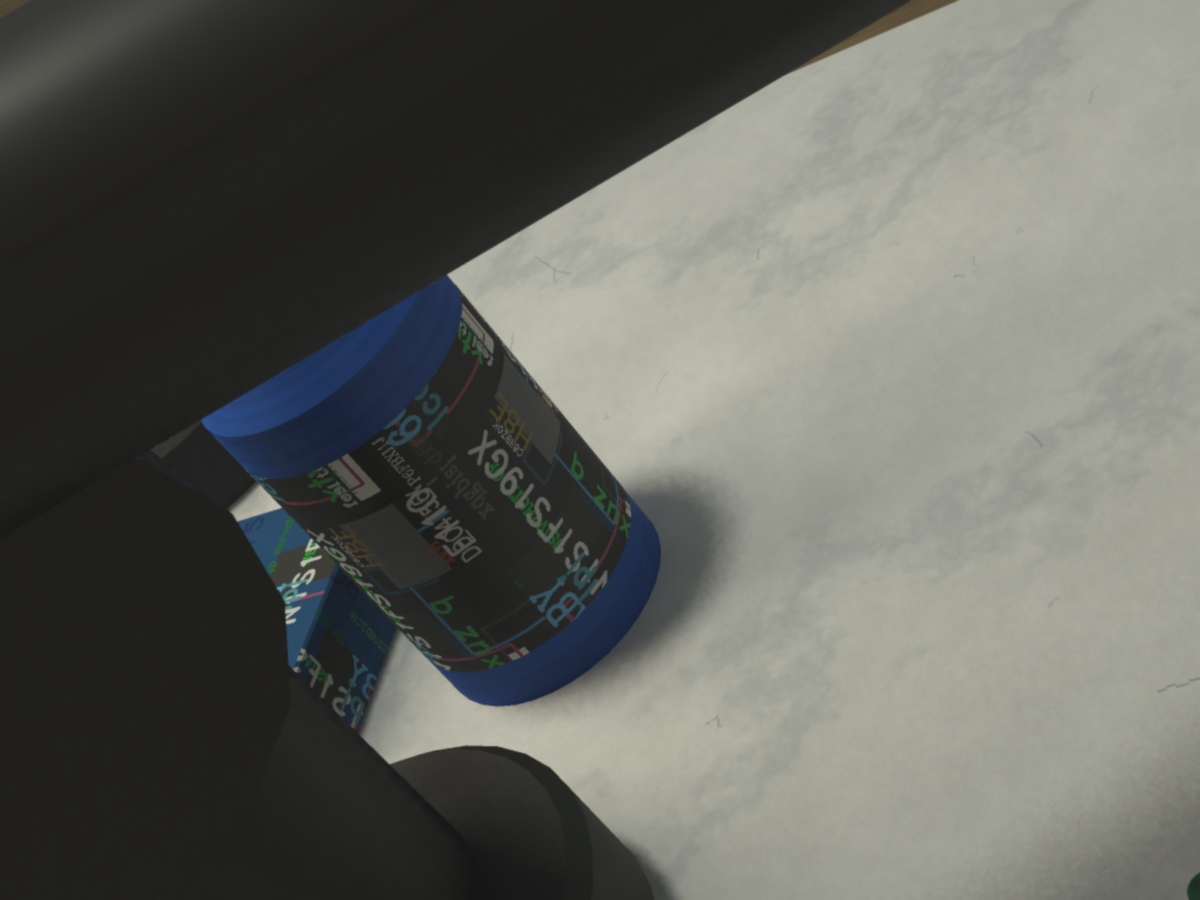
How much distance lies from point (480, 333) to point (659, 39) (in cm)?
22.1

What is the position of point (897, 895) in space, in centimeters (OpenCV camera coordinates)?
(6.1, 9.1, 45.2)

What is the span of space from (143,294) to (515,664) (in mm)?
256

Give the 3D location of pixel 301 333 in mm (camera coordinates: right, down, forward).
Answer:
(-45, -18, 334)

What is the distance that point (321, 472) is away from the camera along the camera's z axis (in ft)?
1.697

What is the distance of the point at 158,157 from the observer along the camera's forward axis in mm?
311

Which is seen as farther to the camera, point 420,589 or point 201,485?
point 201,485

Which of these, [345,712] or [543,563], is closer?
[543,563]

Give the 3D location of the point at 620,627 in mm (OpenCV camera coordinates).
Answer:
(5, 45, 561)

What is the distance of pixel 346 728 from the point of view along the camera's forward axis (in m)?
0.457

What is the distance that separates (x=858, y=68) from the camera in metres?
0.694

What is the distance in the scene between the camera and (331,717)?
451 mm

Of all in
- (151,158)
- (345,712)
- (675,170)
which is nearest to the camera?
(151,158)

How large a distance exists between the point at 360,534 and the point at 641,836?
0.099m

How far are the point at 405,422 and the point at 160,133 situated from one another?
20.7 centimetres

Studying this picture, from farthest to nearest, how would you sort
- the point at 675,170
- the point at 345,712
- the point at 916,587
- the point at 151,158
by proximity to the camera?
the point at 675,170 > the point at 345,712 > the point at 916,587 > the point at 151,158

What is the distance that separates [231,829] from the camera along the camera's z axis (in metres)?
0.416

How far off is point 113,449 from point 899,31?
0.418m

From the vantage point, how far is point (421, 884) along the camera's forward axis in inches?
17.68

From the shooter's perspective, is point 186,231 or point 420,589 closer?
point 186,231

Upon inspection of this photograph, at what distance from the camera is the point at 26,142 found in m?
0.313

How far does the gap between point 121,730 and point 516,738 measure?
18.8 centimetres

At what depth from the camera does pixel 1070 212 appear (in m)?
0.579
